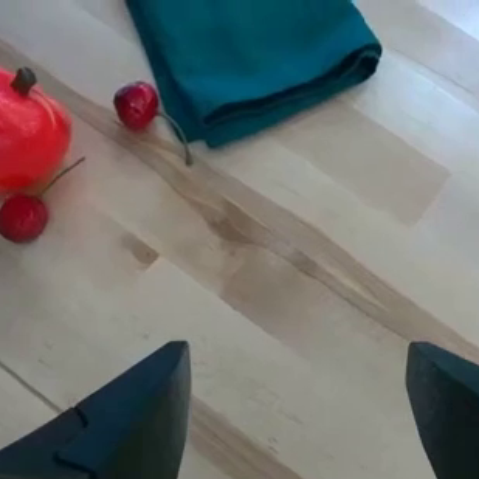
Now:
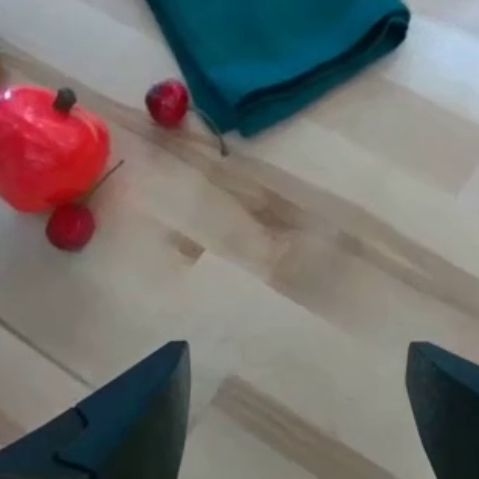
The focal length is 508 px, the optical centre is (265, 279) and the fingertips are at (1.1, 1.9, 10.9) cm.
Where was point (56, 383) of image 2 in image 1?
out of view
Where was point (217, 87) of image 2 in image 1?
[189, 97]
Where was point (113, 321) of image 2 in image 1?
[59, 320]
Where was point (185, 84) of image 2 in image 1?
[156, 89]
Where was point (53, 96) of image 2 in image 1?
[12, 76]
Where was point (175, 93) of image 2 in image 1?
[145, 97]
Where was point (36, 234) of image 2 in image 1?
out of view
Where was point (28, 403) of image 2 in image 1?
out of view
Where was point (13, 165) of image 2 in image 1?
out of view
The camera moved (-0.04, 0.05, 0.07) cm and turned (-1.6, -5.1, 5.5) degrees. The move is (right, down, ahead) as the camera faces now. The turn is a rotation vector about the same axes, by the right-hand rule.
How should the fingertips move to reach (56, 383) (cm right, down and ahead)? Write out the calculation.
In image 1: out of view, so can't triangulate
Depth by eye: about 24.2 cm
Right of the camera = (x - centre x) * depth / focal length = (56 - 265) * 24.2 / 508 = -10.0 cm
Down from the camera = (y - centre y) * depth / focal length = (383 - 279) * 24.2 / 508 = 5.0 cm
Offset = (right, down, depth) - fingertips = (-10.0, 5.0, 24.2) - (1.1, 1.9, 10.9) = (-11.1, 3.1, 13.3) cm
Between the fingers? no
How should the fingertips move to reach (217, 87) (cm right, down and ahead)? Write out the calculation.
In image 1: (189, 97)
Lens distortion: small
Without the rotation = (189, 97) rotated by (1.6, 5.1, -5.5) degrees = (216, 89)
Parallax in y = 89 - 87 = 2 px, too small to triangulate
Depth by eye: about 25.8 cm
Right of the camera = (x - centre x) * depth / focal length = (217 - 265) * 25.8 / 508 = -2.4 cm
Down from the camera = (y - centre y) * depth / focal length = (87 - 279) * 25.8 / 508 = -9.8 cm
Offset = (right, down, depth) - fingertips = (-2.4, -9.8, 25.8) - (1.1, 1.9, 10.9) = (-3.5, -11.7, 14.9) cm
Between the fingers? no
